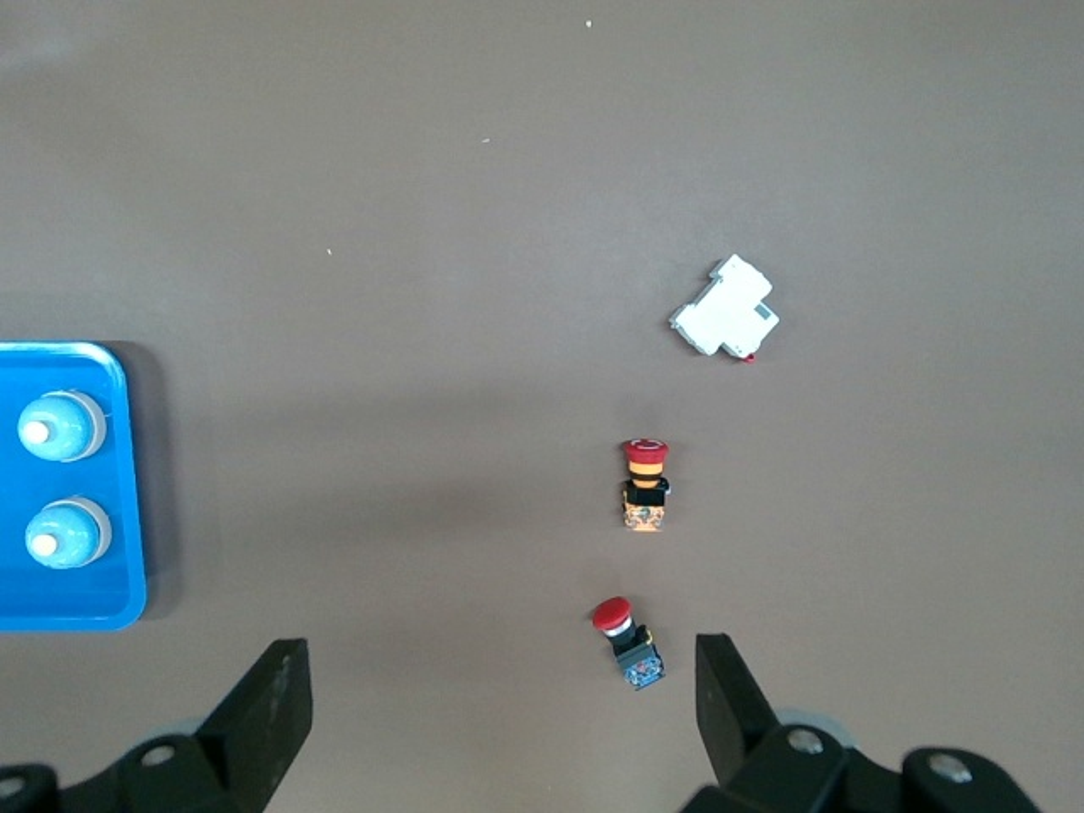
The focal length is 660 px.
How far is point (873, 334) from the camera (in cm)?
57.9
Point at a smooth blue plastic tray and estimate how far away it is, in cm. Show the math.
Position in the image: (104, 593)
Edges: (72, 342), (72, 630)
Size in the image = 630 − 342 = 288 px
Actual size ≈ 26.5 cm
Depth = focal length × actual size / size in the image = 660 × 26.5 / 288 = 60.7 cm
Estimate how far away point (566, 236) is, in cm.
57.2
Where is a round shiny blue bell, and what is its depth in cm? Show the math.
Position in the image: (61, 424)
Edges: (61, 392), (61, 461)
Size in the image = 461 − 392 = 69 px
Actual size ≈ 6.1 cm
Depth = focal length × actual size / size in the image = 660 × 6.1 / 69 = 58.3 cm
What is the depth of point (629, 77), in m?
0.55
